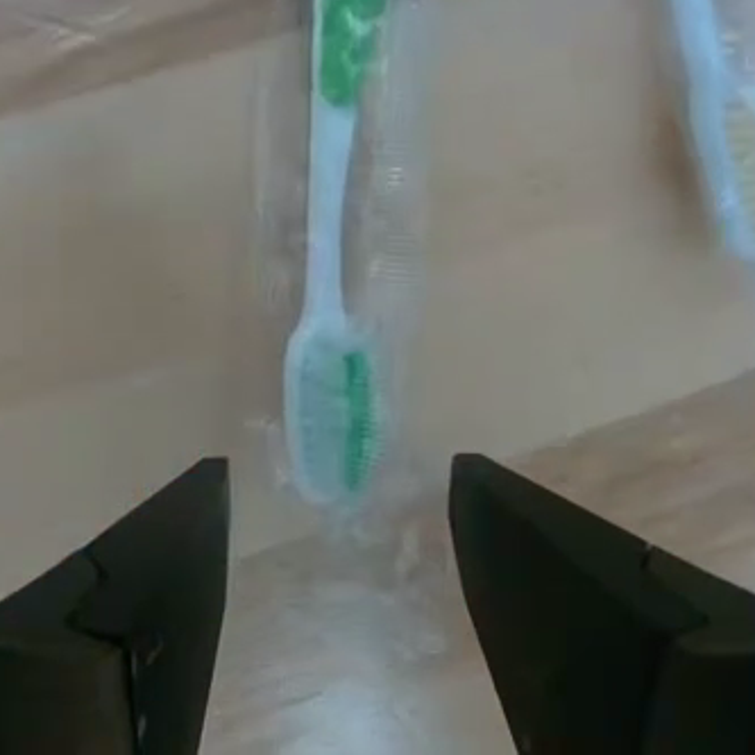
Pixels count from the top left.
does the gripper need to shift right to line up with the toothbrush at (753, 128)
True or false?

True.

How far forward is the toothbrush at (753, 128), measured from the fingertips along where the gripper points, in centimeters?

4.7cm.

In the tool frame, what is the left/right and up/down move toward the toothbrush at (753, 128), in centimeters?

Right by 7.9cm and up by 4.9cm.

